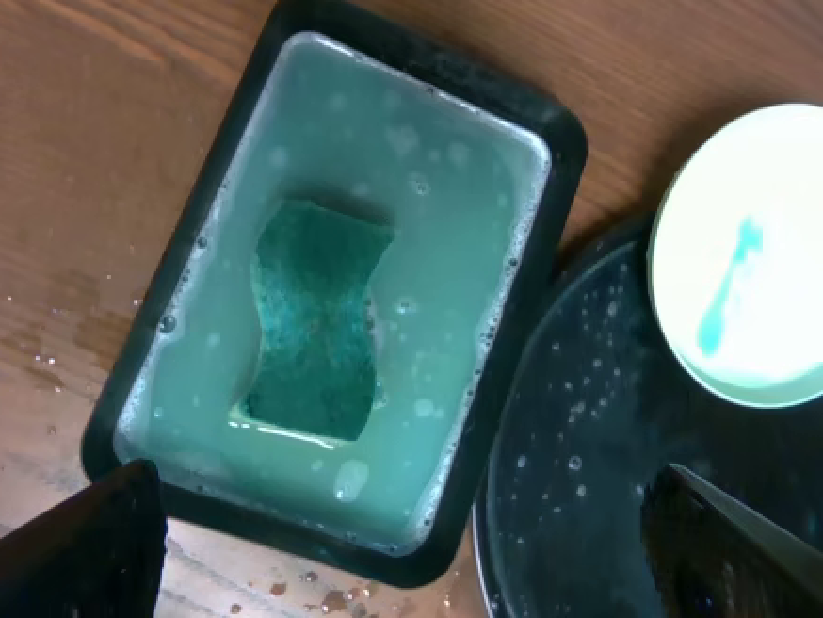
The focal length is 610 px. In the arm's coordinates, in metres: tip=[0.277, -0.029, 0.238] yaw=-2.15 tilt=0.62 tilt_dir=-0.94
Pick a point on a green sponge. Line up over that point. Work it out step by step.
Green sponge: at (319, 249)
Going straight down, the gripper lands at: (293, 395)
Gap right in the image: about 0.011 m
Gap up in the image: about 0.076 m
Image right, in the arm's axes = (cos(yaw), sin(yaw)) = (cos(-2.15), sin(-2.15)) = (-0.547, -0.837)
Image up, in the arm's axes = (-sin(yaw), cos(yaw)) = (0.837, -0.547)
Move = gap right * image right + gap up * image up = 0.011 * (-0.547, -0.837) + 0.076 * (0.837, -0.547) = (0.058, -0.051) m
Goal = tip + move = (0.277, -0.029) + (0.058, -0.051) = (0.335, -0.080) m
Distance to move = sqrt(0.058^2 + (-0.051)^2) = 0.077 m
Already lined up (within 0.02 m)? 0.077 >= 0.02, so no
